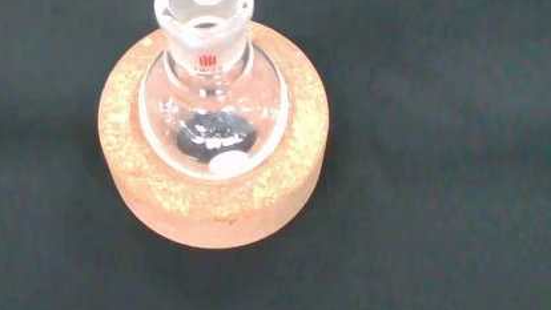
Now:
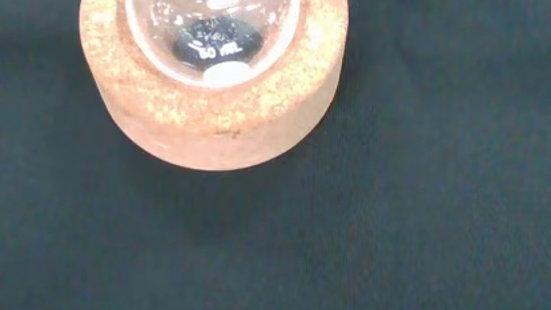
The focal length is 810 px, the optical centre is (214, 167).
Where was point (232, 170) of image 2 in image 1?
[228, 248]
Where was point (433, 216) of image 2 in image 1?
[401, 292]
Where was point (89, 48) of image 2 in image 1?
[107, 144]
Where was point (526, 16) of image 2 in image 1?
[482, 117]
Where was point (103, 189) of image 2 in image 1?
[114, 264]
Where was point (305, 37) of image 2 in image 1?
[292, 138]
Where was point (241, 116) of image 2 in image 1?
[237, 207]
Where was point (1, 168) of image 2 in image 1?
[25, 244]
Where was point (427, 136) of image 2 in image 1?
[397, 221]
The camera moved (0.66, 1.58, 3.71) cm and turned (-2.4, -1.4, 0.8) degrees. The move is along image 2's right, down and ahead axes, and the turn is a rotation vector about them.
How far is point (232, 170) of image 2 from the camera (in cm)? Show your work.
In image 1: (228, 248)
Lens distortion: small
Corrected for the turn = (228, 248) rotated by (2.4, 1.4, -0.8) degrees = (249, 214)
Parallax in y = 214 - 170 = 44 px
Pixels from centre = 214 - 167 = 47 px
Depth = (focal length × move down - pixels from centre × move ahead) / parallax = (810 × 1.58 - 47 × 3.71) / 44 = (1279.8 - 174.37) / 44 = 1105.43 / 44 = 25.1 cm
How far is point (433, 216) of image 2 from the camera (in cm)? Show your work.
In image 1: (401, 292)
Lens distortion: small
Corrected for the turn = (401, 292) rotated by (2.4, 1.4, -0.8) degrees = (422, 255)
Parallax in y = 255 - 216 = 39 px
Pixels from centre = 255 - 167 = 88 px
Depth = (focal length × move down - pixels from centre × move ahead) / parallax = (810 × 1.58 - 88 × 3.71) / 39 = (1279.8 - 326.48) / 39 = 953.32 / 39 = 24.4 cm
